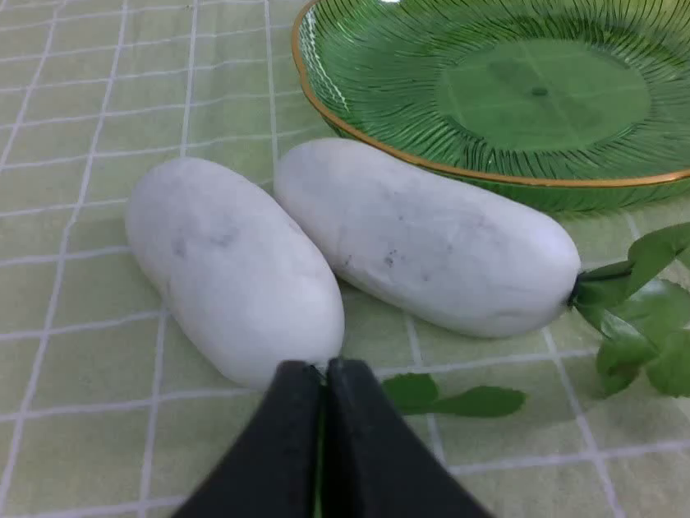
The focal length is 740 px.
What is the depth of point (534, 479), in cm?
22.8
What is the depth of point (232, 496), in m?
0.077
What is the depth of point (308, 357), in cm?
23.4
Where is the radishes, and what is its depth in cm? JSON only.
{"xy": [233, 266], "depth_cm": 23.9}
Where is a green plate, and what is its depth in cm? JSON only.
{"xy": [558, 58], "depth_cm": 40.1}
